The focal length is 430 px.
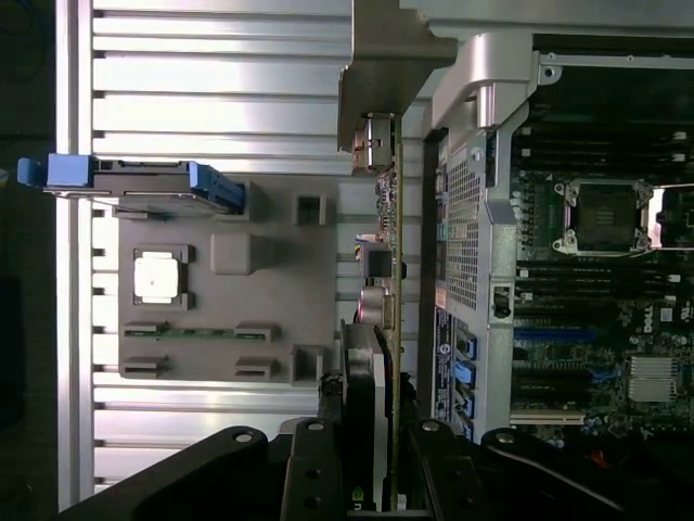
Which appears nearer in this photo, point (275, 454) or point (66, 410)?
point (275, 454)

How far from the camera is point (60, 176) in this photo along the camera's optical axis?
0.891ft

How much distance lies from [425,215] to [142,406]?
0.350 metres

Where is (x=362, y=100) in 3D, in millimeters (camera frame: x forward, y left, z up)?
(123, -5, 48)

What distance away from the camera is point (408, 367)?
1.435ft

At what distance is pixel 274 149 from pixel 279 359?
21.3 centimetres

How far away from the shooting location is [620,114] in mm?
381

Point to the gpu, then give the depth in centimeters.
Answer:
(363, 368), 12.8 centimeters

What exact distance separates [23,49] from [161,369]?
4.490ft

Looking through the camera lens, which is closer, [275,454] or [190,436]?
[275,454]

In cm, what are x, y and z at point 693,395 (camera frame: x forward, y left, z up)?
(42.5, -35.0, -13.1)

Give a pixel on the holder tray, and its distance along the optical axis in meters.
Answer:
(206, 314), 0.430 meters

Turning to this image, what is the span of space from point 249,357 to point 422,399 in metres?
0.178

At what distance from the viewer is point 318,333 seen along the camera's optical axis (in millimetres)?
433

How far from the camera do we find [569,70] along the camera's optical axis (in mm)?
271

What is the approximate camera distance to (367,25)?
10.0 cm

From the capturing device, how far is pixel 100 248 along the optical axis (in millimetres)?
433

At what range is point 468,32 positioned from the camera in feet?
1.394

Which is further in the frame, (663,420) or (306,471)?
(663,420)
